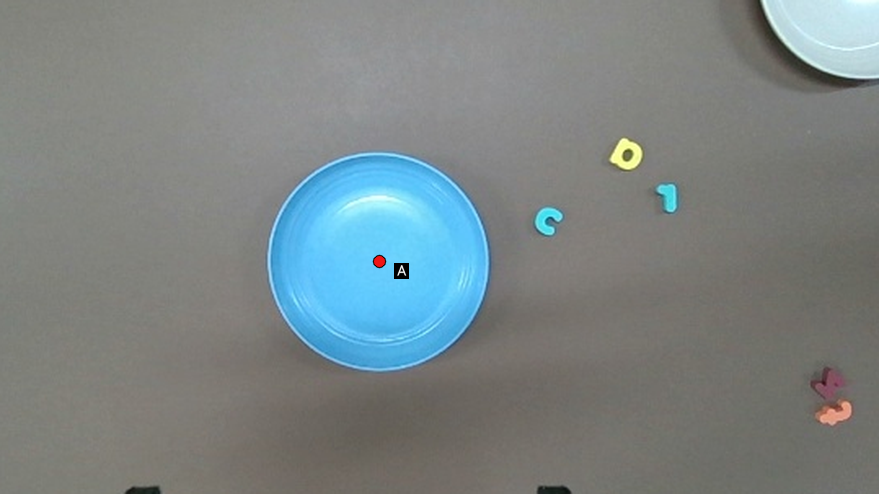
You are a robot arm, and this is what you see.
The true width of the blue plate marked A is 19.8 centimetres.
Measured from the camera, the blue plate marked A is 58.5 centimetres away.
